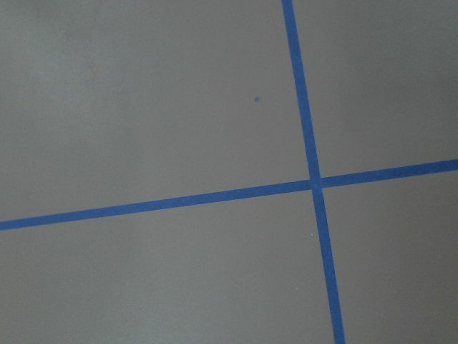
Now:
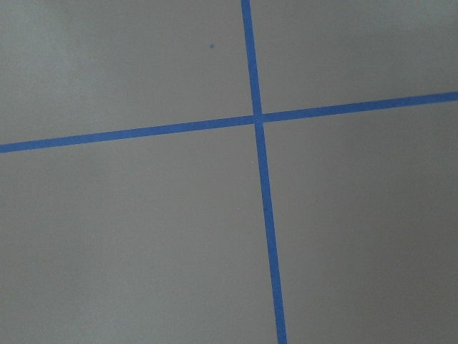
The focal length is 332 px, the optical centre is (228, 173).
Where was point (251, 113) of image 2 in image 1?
[307, 177]
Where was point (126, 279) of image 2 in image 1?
out of view
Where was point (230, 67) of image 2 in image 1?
[280, 124]
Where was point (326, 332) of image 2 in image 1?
out of view
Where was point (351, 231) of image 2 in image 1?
[431, 313]
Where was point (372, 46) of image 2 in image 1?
[454, 91]
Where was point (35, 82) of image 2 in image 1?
[63, 147]
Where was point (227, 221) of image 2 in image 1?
[284, 302]
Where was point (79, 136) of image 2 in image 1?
[115, 207]
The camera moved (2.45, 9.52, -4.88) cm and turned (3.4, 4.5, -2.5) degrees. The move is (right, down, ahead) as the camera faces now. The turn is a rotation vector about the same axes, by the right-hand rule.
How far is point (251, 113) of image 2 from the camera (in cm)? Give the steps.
In image 1: (307, 177)
Lens distortion: small
Without the rotation = (307, 177) rotated by (-3.4, -4.5, 2.5) degrees = (279, 199)
Disparity in y = 199 - 113 = 86 px
Pixels from centre = 199 - 173 = 26 px
Depth = (focal length · move down - pixels from centre · move ahead) / disparity = (332 · 9.52 - 26 · (-4.88)) / 86 = (3160.64 - (-126.88)) / 86 = 3287.52 / 86 = 38.2 cm
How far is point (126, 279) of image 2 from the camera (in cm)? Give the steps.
In image 1: out of view, so can't triangulate
Depth by eye ≈ 38.1 cm
